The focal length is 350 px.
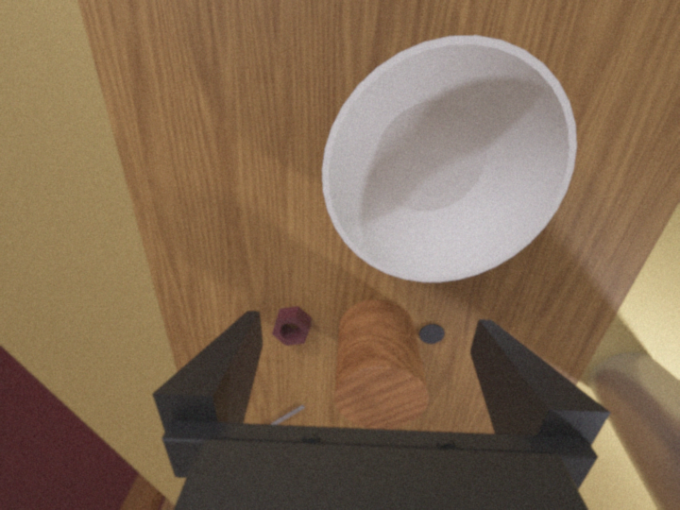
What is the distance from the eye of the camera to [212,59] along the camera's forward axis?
0.601ft

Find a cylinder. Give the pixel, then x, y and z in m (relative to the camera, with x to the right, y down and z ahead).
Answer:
[379,366], at (0.023, 0.064, 0.200)

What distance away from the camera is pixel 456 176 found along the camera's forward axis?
0.669 ft

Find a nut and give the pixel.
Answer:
(291, 332)

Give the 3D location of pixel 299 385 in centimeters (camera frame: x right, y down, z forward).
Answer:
(-3.5, 11.5, 30.6)

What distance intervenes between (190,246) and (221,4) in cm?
14.4

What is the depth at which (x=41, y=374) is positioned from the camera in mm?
314

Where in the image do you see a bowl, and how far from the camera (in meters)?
(449, 159), 0.199 meters

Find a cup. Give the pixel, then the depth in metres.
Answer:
(644, 419), 0.229 metres

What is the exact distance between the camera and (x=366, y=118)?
17.9cm

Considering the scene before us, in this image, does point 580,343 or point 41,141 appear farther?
point 580,343

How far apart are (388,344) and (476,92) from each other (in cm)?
14.9

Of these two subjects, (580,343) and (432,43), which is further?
(580,343)

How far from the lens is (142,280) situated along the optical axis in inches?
10.13

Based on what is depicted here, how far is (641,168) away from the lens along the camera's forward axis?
0.660 ft

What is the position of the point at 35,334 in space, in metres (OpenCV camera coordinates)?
(-0.254, 0.067, 0.290)

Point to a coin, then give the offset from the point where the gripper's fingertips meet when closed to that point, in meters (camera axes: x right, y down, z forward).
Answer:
[432,333], offset (0.060, 0.030, 0.128)

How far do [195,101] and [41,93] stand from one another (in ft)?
0.289

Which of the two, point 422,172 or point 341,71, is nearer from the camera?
point 341,71

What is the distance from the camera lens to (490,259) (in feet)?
0.625

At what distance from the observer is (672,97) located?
0.183m

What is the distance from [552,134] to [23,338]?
410 millimetres
